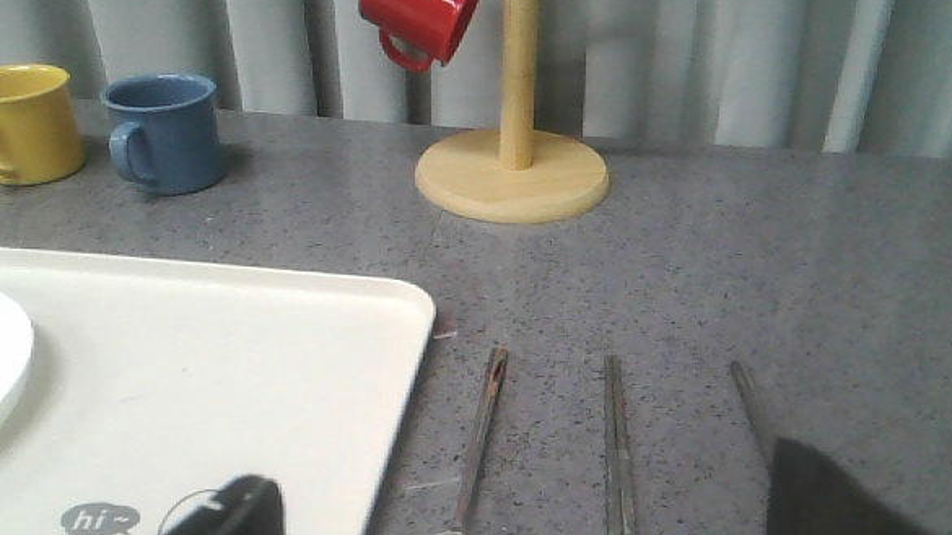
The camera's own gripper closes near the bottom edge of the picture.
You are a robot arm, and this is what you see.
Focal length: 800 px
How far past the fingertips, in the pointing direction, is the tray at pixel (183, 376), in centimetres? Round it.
27 cm
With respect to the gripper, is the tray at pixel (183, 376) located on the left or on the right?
left
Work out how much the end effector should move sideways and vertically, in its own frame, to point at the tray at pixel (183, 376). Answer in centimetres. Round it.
17 cm left and 11 cm down
